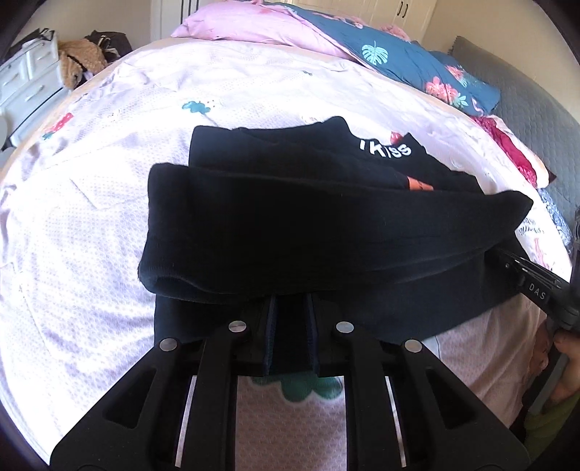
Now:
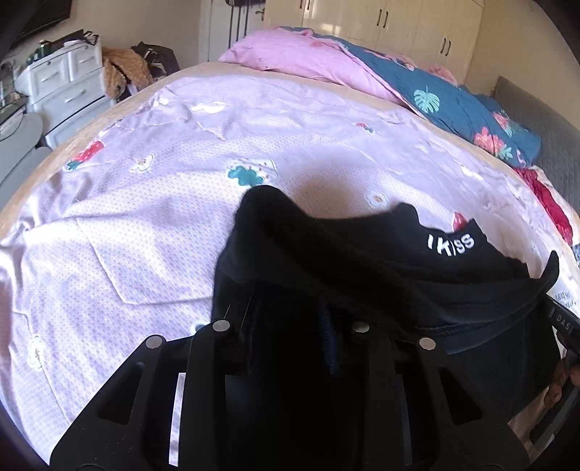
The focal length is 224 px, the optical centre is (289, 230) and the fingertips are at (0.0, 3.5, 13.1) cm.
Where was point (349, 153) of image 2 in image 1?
[290, 91]
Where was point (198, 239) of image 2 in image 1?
[159, 152]
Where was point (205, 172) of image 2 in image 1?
[163, 109]
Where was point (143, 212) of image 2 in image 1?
[114, 144]
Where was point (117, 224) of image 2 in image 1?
[92, 157]
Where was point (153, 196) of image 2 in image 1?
[122, 133]
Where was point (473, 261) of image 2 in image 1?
[413, 168]
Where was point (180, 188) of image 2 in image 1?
[143, 125]
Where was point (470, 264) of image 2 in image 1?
[410, 171]
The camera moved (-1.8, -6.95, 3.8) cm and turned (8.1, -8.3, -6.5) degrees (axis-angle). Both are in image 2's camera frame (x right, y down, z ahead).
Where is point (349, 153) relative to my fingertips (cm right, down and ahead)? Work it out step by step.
Same point in image 1: (290, 91)
Lens distortion: too large to triangulate
Depth ≈ 30.9 cm
Right of the camera ≈ 8.9 cm
Down from the camera ≈ -11.5 cm
From the fingertips = (right, down, depth) - fingertips = (8.9, -11.5, 30.9) - (0.0, 3.5, 13.1) = (8.9, -15.0, 17.8) cm
Is that point where the fingertips would close? no
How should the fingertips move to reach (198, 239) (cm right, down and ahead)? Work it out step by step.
Same point in image 1: (159, 152)
Lens distortion: too large to triangulate
Depth ≈ 17.5 cm
Right of the camera ≈ -7.6 cm
Down from the camera ≈ 0.7 cm
From the fingertips = (right, down, depth) - fingertips = (-7.6, 0.7, 17.5) - (0.0, 3.5, 13.1) = (-7.6, -2.8, 4.4) cm
Is that point where the fingertips would close? no
